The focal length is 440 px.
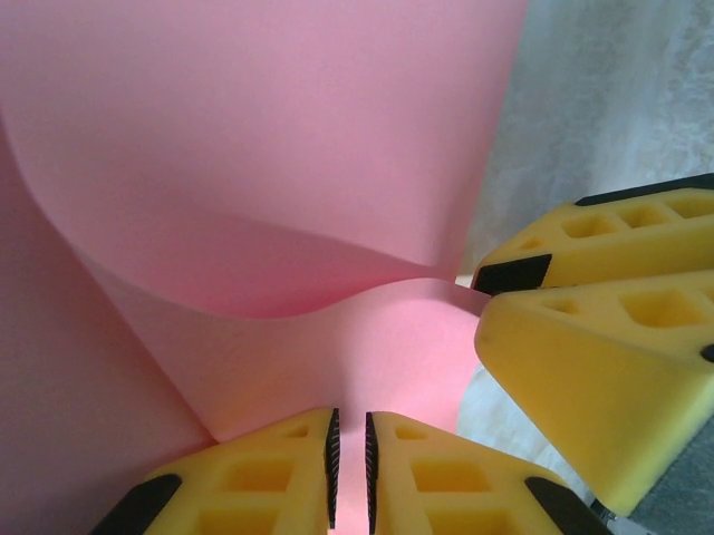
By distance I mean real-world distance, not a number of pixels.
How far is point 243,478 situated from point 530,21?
0.120 m

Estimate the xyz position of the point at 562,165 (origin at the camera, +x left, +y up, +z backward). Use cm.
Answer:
(-7.1, 3.5, -14.5)

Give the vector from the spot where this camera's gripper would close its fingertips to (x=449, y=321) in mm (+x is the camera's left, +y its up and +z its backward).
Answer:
(-25, 21, -22)

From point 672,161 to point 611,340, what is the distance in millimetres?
240

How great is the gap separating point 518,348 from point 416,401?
41 mm

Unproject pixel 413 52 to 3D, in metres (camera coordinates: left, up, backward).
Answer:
(-0.012, 0.041, -0.082)

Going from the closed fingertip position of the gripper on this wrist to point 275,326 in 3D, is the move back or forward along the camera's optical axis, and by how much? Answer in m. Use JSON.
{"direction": "back", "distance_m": 0.017}

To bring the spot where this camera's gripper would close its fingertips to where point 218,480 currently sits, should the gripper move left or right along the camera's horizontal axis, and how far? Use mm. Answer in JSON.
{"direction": "left", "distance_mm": 20}

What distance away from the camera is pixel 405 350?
0.106 meters

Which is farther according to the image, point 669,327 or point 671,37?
point 671,37

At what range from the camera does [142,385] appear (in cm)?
6.3

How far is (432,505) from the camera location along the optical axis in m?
0.058

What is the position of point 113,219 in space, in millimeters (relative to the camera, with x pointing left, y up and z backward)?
(30, 7, -55)

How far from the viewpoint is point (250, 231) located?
6.9 cm

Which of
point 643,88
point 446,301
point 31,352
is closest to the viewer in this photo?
point 31,352

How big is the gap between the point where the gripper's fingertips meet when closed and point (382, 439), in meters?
0.019

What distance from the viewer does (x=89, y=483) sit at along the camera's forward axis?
0.205ft

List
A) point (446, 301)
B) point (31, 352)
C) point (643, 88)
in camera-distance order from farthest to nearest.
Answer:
point (643, 88)
point (446, 301)
point (31, 352)

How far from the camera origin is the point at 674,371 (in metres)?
0.063

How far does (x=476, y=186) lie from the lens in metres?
0.111

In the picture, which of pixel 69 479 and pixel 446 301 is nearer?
pixel 69 479

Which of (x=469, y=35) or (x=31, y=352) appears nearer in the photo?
(x=31, y=352)

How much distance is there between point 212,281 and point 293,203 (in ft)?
0.060

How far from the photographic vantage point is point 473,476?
0.230 feet

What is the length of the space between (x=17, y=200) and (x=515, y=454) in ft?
0.692

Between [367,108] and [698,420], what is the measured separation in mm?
71

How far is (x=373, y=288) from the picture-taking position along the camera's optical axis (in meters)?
0.093
